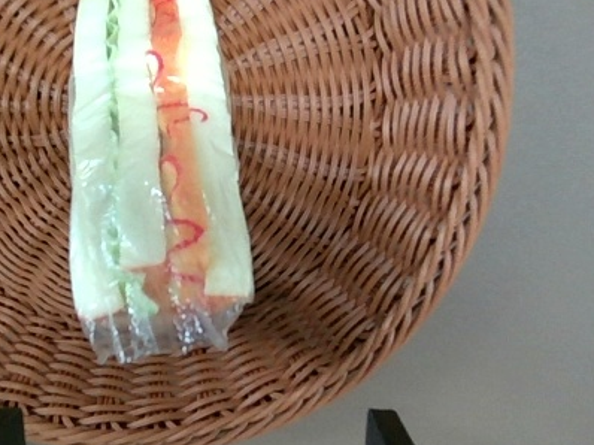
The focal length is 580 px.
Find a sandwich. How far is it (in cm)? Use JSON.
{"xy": [152, 159], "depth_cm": 17.0}
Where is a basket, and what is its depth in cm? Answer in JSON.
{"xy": [388, 91], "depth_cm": 24.8}
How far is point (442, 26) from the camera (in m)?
0.21
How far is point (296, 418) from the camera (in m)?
0.25
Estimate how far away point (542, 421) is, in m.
0.30
